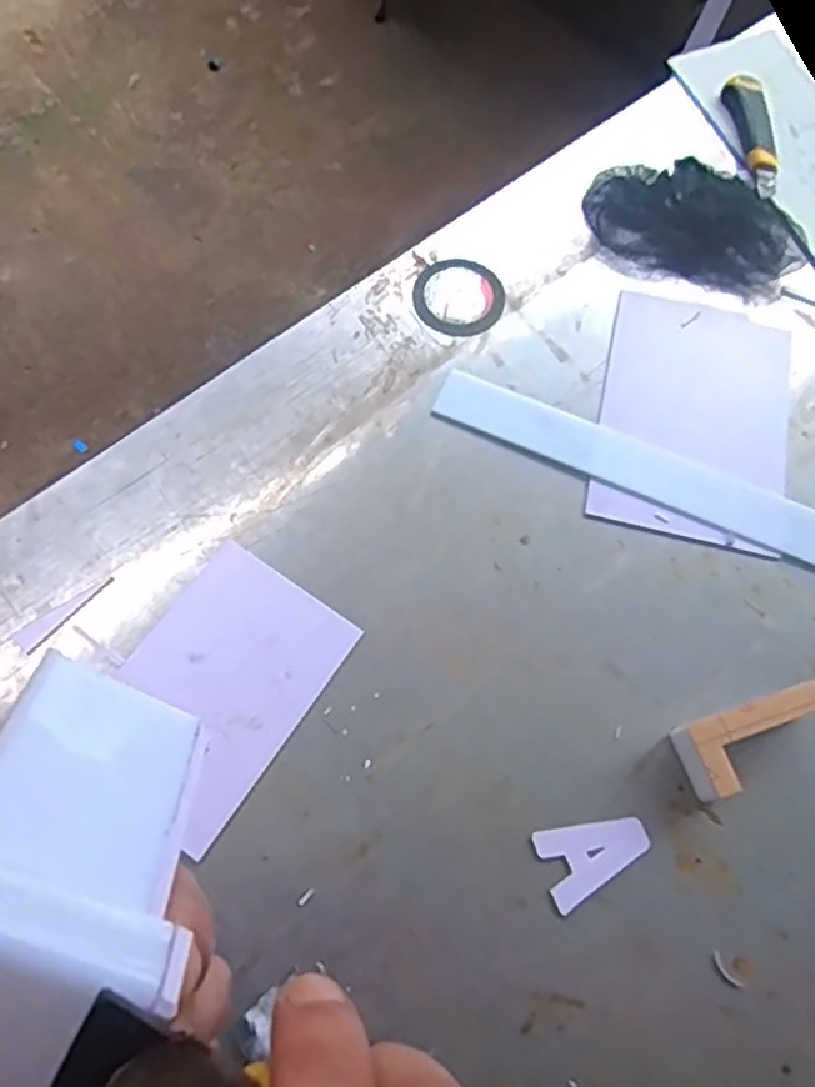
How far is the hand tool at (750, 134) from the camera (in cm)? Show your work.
Opposite edges: (732, 77), (775, 193)
True span across the line of sight ≈ 13.2 cm
Span in the image = √((775 − 732)² + (193 − 77)²) = 124 px
Focal length ≈ 790 px
Distance = focal length × true span / span in the image = 790 × 13.2 / 124 = 84.1 cm
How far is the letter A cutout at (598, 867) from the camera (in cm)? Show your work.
Opposite edges: (540, 859), (642, 823)
True span across the line of sight ≈ 8.1 cm
Span in the image = √((642 − 540)² + (859 − 823)²) = 108 px
Distance = focal length × true span / span in the image = 790 × 8.1 / 108 = 59.2 cm
